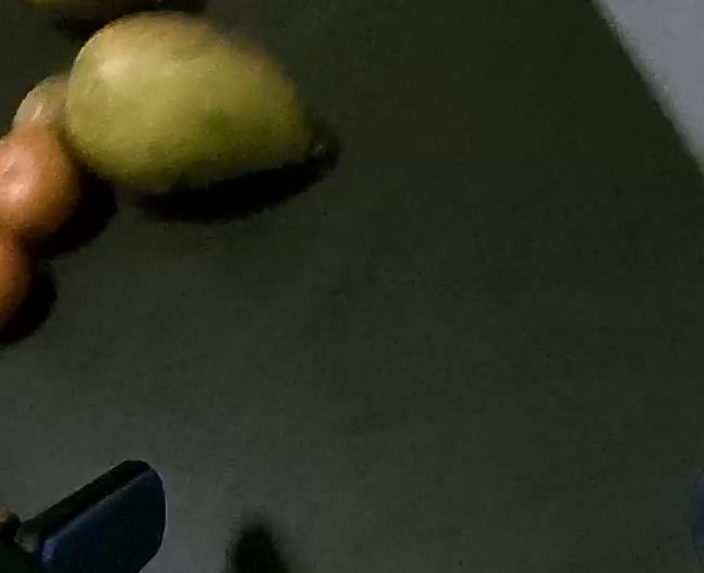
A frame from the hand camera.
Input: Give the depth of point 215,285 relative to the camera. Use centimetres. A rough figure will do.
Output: 23 cm
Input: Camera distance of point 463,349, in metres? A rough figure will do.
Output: 0.22 m
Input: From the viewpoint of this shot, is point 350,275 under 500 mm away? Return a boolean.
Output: True
